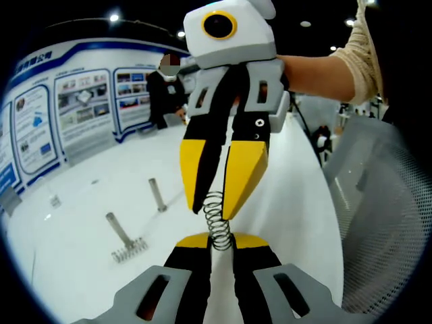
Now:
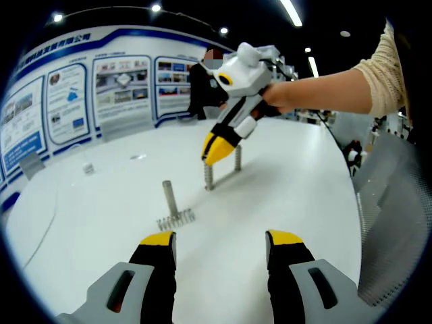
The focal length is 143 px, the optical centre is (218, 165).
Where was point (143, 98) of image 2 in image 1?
[105, 113]
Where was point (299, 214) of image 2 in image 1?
[263, 226]
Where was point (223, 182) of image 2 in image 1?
[177, 199]
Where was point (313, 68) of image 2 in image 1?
hidden
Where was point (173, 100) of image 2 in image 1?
[134, 112]
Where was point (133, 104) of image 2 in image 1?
[95, 121]
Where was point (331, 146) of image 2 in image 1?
[297, 135]
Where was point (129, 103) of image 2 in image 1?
[92, 121]
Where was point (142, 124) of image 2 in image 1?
[104, 142]
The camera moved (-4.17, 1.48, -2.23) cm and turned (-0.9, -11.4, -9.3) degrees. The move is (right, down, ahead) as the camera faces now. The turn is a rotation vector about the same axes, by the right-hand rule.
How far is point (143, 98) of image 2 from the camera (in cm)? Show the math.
Same point in image 1: (105, 113)
Lens distortion: too large to triangulate
Depth ≈ 175.7 cm
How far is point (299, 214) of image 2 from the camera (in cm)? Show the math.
Same point in image 1: (263, 226)
Lens distortion: too large to triangulate
Depth ≈ 17.8 cm
